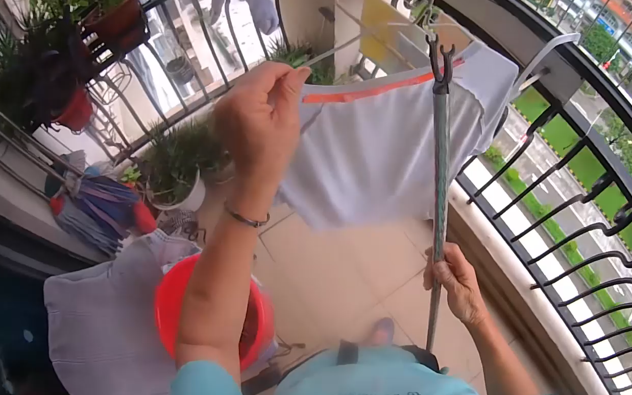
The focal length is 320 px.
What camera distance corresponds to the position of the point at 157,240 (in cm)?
95.6

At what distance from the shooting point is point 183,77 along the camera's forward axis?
4.442 ft

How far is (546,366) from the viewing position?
43.32 inches

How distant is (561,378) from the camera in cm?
102.3

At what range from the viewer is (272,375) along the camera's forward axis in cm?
79.7

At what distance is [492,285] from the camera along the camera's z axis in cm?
125.8

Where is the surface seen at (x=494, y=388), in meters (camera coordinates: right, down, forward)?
(0.266, 0.305, 0.367)

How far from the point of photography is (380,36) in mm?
781

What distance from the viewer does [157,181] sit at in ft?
4.785

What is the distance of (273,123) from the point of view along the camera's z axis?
0.264m
